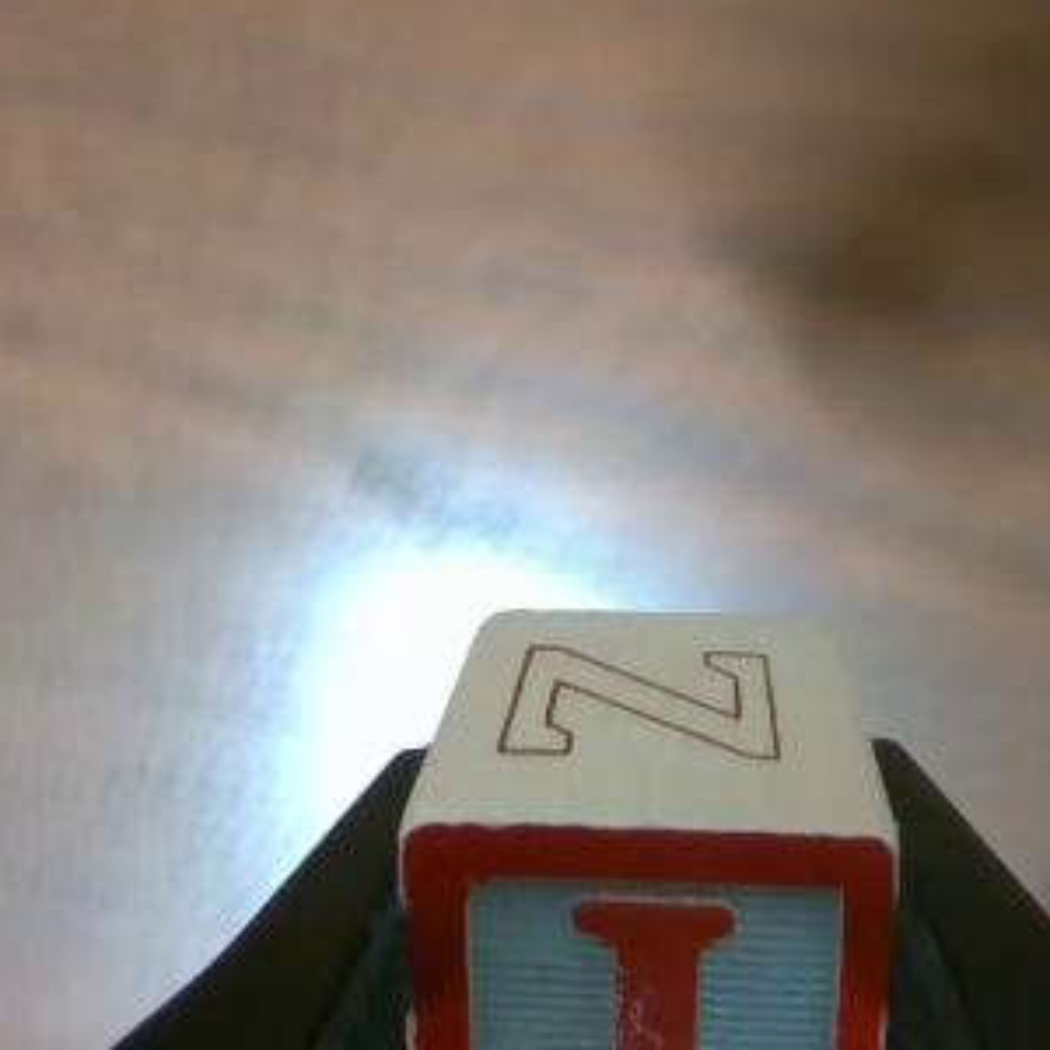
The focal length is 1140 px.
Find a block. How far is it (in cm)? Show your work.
Location: (649, 820)
Endpoints: (400, 831), (894, 831)
Size in pixels = 894 - 400 = 494 px
True size ≈ 3.0 cm
Depth = focal length × true size / size in pixels = 1140 × 3.0 / 494 = 6.9 cm
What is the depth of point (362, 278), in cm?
16.3
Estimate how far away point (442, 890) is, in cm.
7.0
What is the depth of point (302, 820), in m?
0.18
